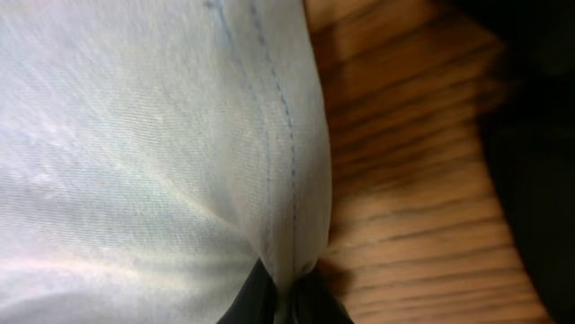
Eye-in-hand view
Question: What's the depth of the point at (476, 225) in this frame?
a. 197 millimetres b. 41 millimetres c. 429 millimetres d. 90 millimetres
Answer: d

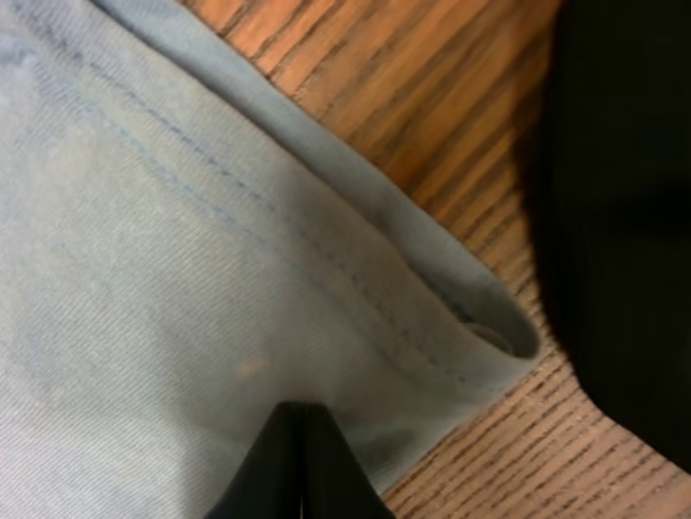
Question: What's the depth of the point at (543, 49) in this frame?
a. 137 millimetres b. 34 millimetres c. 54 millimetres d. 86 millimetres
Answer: d

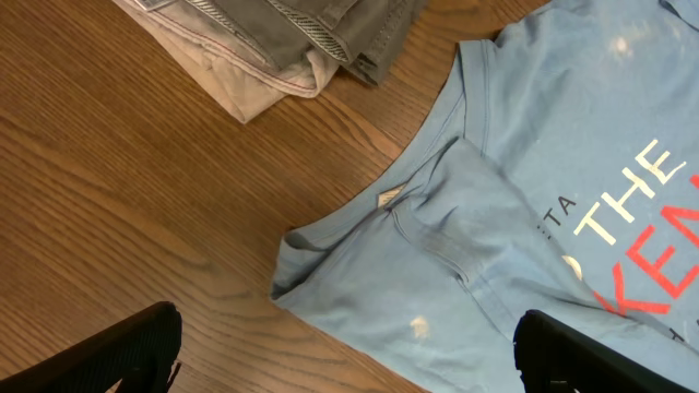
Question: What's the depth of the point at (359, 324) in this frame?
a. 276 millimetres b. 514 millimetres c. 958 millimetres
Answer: a

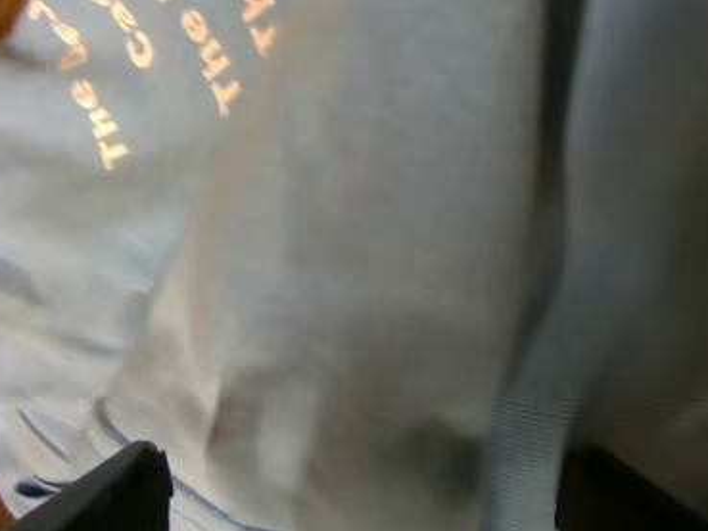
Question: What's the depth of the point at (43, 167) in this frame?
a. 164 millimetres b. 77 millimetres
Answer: a

